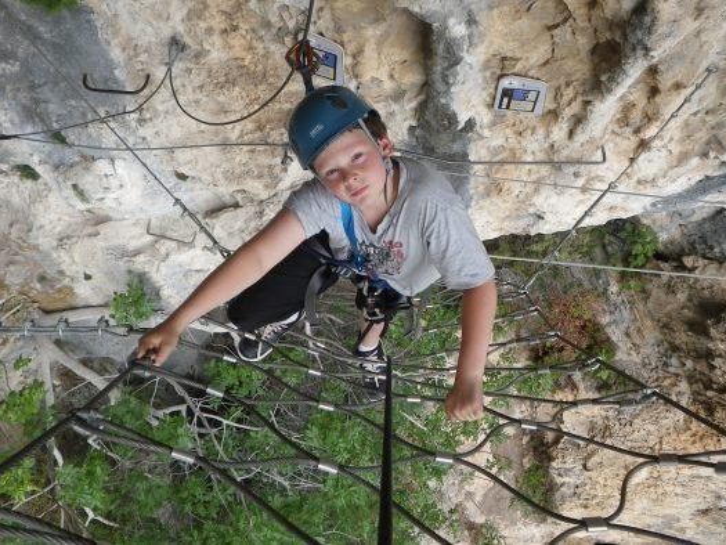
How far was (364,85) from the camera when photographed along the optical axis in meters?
2.62

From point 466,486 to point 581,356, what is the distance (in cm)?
172

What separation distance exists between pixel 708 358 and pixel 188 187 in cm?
361

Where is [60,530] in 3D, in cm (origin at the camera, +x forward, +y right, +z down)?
(108, -59, 50)

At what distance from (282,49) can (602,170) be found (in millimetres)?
1695

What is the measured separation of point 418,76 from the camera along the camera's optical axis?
2.61m

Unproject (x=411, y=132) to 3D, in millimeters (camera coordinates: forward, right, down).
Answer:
(2907, 240, -708)

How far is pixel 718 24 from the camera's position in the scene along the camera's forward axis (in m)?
2.13

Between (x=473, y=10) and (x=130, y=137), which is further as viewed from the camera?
(x=130, y=137)

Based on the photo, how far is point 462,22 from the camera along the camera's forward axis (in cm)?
224

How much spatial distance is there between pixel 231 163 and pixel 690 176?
7.61 ft

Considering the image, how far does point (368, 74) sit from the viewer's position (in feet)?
8.37

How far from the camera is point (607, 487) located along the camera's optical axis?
4971 millimetres

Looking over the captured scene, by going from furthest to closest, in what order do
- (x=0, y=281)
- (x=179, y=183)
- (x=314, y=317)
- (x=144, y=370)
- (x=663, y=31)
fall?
(x=0, y=281) → (x=179, y=183) → (x=314, y=317) → (x=663, y=31) → (x=144, y=370)

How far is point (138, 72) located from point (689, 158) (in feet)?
8.51

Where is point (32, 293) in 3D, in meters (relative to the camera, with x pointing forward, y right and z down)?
(3.89, -2.33, 0.15)

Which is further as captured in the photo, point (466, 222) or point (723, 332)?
point (723, 332)

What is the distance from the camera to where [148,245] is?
362cm

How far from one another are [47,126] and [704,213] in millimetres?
3792

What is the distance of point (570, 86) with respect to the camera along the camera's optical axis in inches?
99.8

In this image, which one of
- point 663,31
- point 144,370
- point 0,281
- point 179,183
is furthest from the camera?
point 0,281

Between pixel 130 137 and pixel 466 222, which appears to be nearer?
pixel 466 222

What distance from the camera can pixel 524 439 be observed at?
5.31 metres
